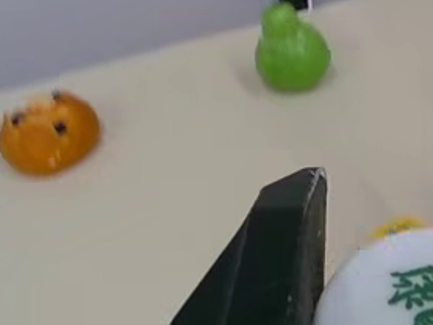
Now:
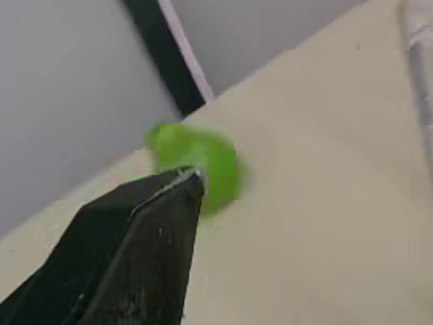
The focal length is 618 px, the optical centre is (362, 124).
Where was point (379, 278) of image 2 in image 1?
[414, 180]
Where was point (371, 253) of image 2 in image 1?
[414, 160]
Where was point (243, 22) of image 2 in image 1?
out of view
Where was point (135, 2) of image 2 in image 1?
out of view
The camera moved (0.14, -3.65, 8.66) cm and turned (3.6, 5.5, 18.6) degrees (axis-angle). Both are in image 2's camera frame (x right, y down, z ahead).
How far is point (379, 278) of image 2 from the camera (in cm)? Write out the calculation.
In image 1: (414, 180)
Lens distortion: small
Corrected for the turn = (414, 180) rotated by (-3.6, -5.5, -18.6) degrees = (377, 208)
Parallax in y = 208 − 278 = -70 px
Pixels from centre = 208 − 124 = 84 px
Depth = (focal length × move down − pixels from centre × move ahead) ÷ parallax = (618 × (-3.65) − 84 × 8.66) ÷ (-70) = (-2255.7 − 727.44) ÷ (-70) = -2983.14 ÷ (-70) = 42.6 cm
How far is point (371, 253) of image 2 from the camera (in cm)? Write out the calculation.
In image 1: (414, 160)
Lens distortion: small
Corrected for the turn = (414, 160) rotated by (-3.6, -5.5, -18.6) degrees = (371, 189)
Parallax in y = 189 − 253 = -64 px
Pixels from centre = 189 − 124 = 65 px
Depth = (focal length × move down − pixels from centre × move ahead) ÷ parallax = (618 × (-3.65) − 65 × 8.66) ÷ (-64) = (-2255.7 − 562.9) ÷ (-64) = -2818.6 ÷ (-64) = 44.0 cm
